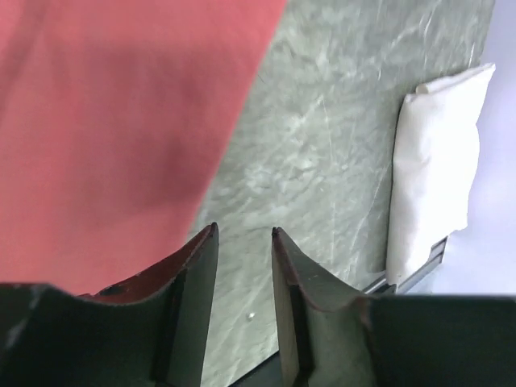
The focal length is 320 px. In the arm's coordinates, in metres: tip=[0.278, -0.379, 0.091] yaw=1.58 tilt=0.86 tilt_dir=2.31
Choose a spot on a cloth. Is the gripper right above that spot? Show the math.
Cloth: pixel (122, 92)
Where the gripper would land: (171, 191)
Error right in the image ≈ -0.024 m
Error up in the image ≈ 0.061 m
Image right, in the arm's axes = (cos(yaw), sin(yaw)) = (cos(1.58), sin(1.58)) = (-0.009, 1.000)
Image up, in the arm's axes = (-sin(yaw), cos(yaw)) = (-1.000, -0.009)
Move = error right × image right + error up × image up = -0.024 × (-0.009, 1.000) + 0.061 × (-1.000, -0.009) = (-0.061, -0.025) m
Goal = tip + move = (0.278, -0.379) + (-0.061, -0.025) = (0.217, -0.404) m
Length of the move = √((-0.061)² + (-0.025)²) = 0.066 m
Lined up (within 0.02 m)? 0.066 ≥ 0.02, so no
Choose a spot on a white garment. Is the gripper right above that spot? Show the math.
White garment: pixel (436, 145)
Where the gripper would land: (171, 191)
Error right in the image ≈ 0.314 m
Error up in the image ≈ -0.002 m
Image right, in the arm's axes = (cos(yaw), sin(yaw)) = (cos(1.58), sin(1.58)) = (-0.009, 1.000)
Image up, in the arm's axes = (-sin(yaw), cos(yaw)) = (-1.000, -0.009)
Move = error right × image right + error up × image up = 0.314 × (-0.009, 1.000) + (-0.002) × (-1.000, -0.009) = (-0.001, 0.314) m
Goal = tip + move = (0.278, -0.379) + (-0.001, 0.314) = (0.277, -0.065) m
Length of the move = √((-0.001)² + 0.314²) = 0.314 m
Lined up (within 0.02 m)? 0.314 ≥ 0.02, so no
